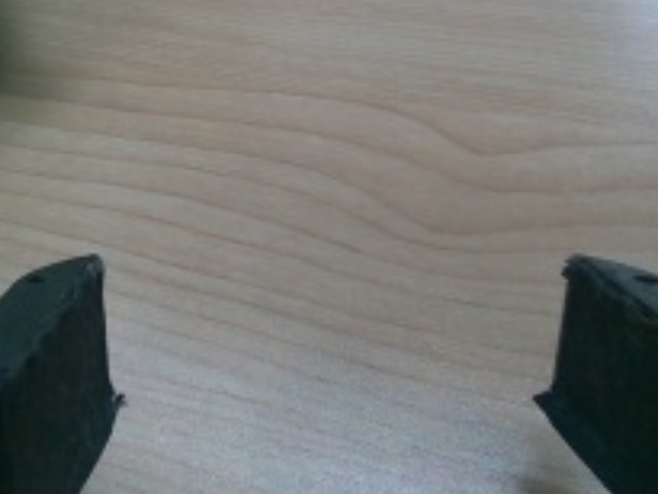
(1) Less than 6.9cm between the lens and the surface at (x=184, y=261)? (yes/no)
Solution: no
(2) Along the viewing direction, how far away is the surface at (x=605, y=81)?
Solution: That's 17.4cm.
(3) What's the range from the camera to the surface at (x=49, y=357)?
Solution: The depth is 7.5cm.
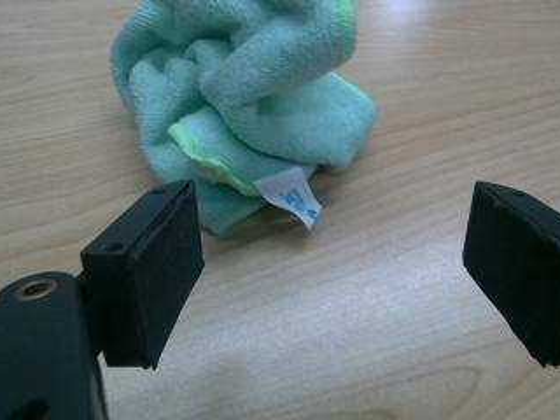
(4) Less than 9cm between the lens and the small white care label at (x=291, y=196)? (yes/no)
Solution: no
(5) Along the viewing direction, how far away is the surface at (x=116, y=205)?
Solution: That's 18.3cm.
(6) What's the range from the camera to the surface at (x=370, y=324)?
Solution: The depth is 15.1cm.
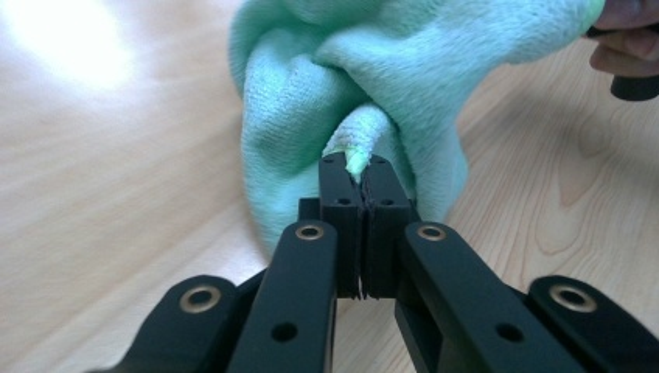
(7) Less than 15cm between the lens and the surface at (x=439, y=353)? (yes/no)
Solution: yes
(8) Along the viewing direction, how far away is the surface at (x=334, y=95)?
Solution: That's 12.8cm.
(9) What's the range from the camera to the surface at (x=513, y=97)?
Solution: The depth is 26.0cm.
